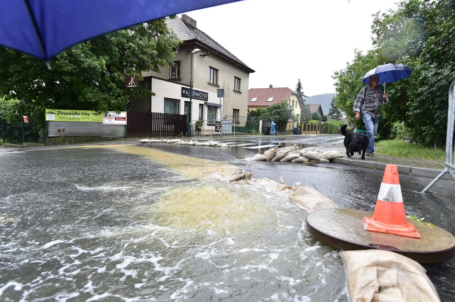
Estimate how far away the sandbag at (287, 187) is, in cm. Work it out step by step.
Edge pixels: (279, 179), (300, 186)
Actual size ~ 32.1 cm
Size in the image = sqrt((300 - 279)**2 + (186 - 179)**2) = 22 px
Focal length ~ 270 px
Depth = focal length * actual size / size in the image = 270 * 32.1 / 22 = 394.0 cm
